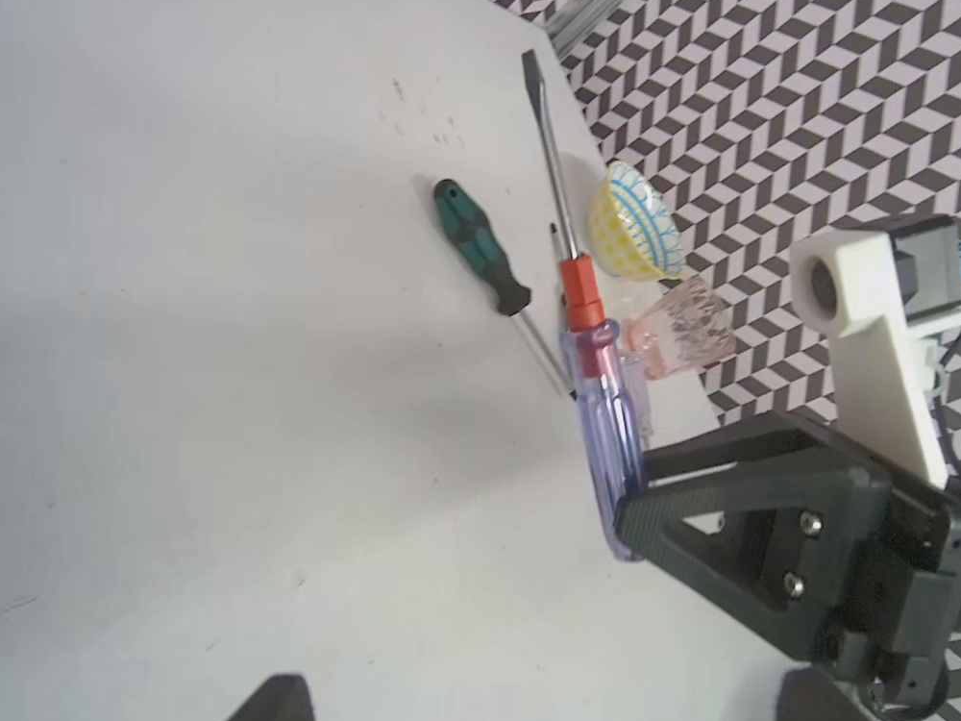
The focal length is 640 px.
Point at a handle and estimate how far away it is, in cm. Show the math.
Pixel: (462, 217)
Edges: (437, 182), (522, 310)
Size in the image = √((522 - 437)² + (310 - 182)²) = 154 px
Real size ≈ 10.6 cm
Depth = focal length × real size / size in the image = 640 × 10.6 / 154 = 44.1 cm
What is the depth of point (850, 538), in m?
0.211
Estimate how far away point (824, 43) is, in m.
0.687
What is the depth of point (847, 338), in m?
0.238
